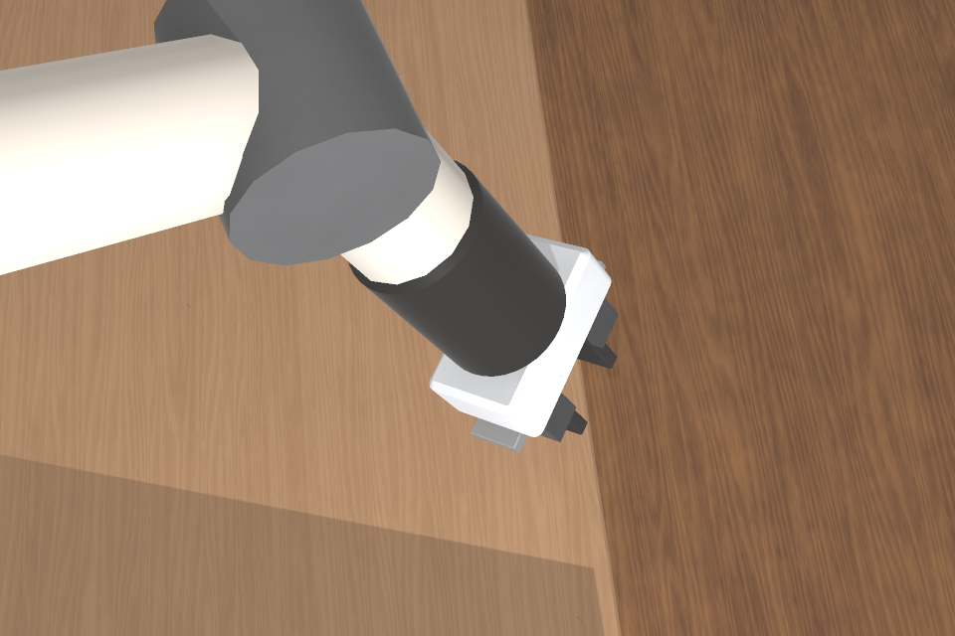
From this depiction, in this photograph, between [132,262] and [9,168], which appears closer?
[9,168]

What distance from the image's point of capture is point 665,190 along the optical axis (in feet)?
5.34

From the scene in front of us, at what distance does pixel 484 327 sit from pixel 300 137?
5.28 inches

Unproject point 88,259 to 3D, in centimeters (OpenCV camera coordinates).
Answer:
(-29.3, -4.4, 88.9)

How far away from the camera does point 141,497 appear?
815 mm

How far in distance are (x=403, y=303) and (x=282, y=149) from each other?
0.11 metres

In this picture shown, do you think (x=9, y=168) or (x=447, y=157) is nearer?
(x=9, y=168)

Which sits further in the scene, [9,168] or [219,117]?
[219,117]

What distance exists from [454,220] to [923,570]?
120.5 cm

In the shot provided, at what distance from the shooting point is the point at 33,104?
290 mm

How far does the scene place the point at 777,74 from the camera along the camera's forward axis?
1.70m

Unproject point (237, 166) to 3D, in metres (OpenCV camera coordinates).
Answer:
(-0.066, -0.041, 0.323)

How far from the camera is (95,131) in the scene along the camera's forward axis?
0.29m

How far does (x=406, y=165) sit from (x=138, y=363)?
564 mm

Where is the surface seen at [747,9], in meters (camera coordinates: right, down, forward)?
(0.400, -0.457, 1.750)

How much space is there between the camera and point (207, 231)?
0.90 meters

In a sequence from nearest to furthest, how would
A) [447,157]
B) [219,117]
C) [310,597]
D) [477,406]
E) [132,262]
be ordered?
[219,117]
[447,157]
[477,406]
[310,597]
[132,262]

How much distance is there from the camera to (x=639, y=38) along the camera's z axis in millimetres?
1730

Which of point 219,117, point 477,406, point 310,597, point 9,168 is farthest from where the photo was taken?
point 310,597

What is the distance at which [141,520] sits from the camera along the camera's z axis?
0.81 metres

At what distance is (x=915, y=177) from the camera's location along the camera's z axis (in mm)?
1633

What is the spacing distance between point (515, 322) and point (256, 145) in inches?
5.73

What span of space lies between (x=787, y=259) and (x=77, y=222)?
138.6 centimetres
